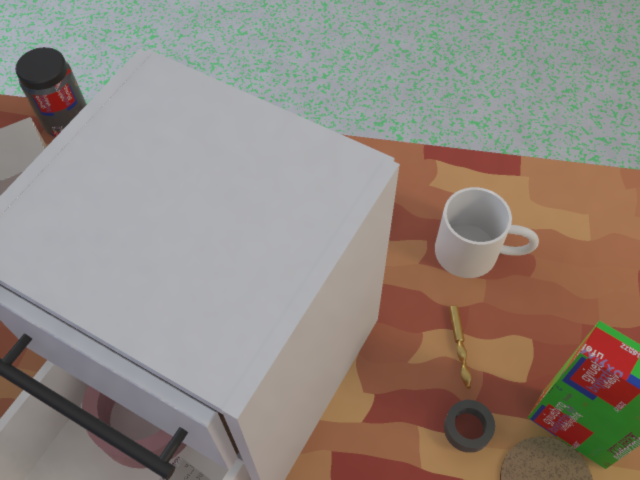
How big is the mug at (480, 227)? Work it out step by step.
Physical size ≈ 9.6 cm
Opposite edges: (435, 249), (510, 213)
Apparent size = √((510 - 435)² + (249 - 213)²) = 83 px
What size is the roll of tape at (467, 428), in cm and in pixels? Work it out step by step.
Physical size ≈ 5.2 cm
Opposite edges: (458, 448), (481, 403)
Apparent size = √((481 - 458)² + (448 - 403)²) = 51 px
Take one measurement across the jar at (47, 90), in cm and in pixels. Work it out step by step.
Physical size ≈ 6.3 cm
Opposite edges: (28, 101), (74, 76)
Apparent size = √((74 - 28)² + (101 - 76)²) = 52 px
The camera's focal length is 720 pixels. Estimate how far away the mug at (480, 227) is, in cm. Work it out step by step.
Distance from the camera = focal length · physical size / apparent size = 720 · 9.6 / 83 = 83.3 cm
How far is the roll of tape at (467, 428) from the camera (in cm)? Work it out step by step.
Distance from the camera = focal length · physical size / apparent size = 720 · 5.2 / 51 = 73.4 cm
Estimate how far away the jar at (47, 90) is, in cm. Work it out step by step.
Distance from the camera = focal length · physical size / apparent size = 720 · 6.3 / 52 = 87.2 cm
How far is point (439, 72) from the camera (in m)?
2.172
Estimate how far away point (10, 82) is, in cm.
217.2
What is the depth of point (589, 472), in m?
0.719
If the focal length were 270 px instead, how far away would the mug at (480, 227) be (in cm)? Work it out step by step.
Distance from the camera = focal length · physical size / apparent size = 270 · 9.6 / 83 = 31.2 cm
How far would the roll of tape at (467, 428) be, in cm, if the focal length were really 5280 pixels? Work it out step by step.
Distance from the camera = focal length · physical size / apparent size = 5280 · 5.2 / 51 = 538.4 cm
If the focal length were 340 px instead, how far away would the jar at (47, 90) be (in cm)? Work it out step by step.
Distance from the camera = focal length · physical size / apparent size = 340 · 6.3 / 52 = 41.2 cm
